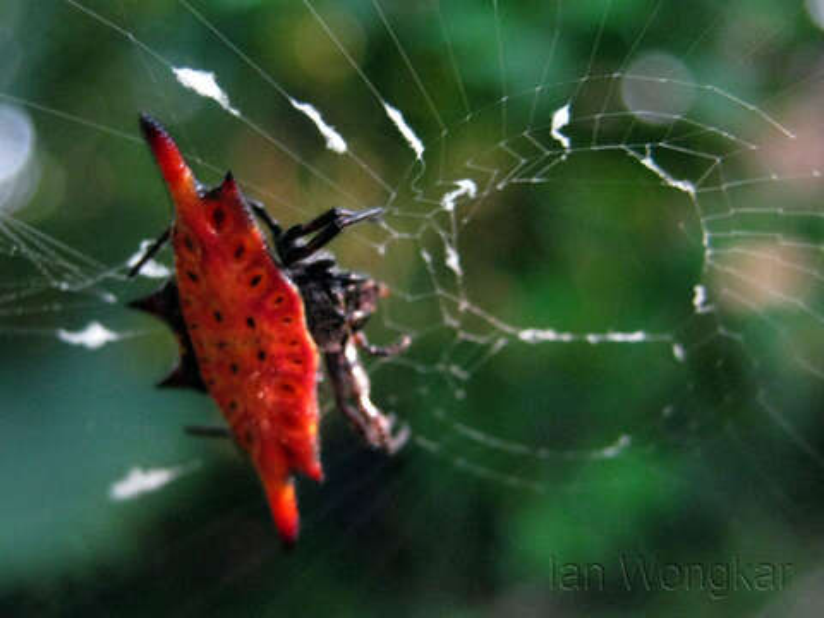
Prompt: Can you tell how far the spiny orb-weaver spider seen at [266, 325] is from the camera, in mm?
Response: 26

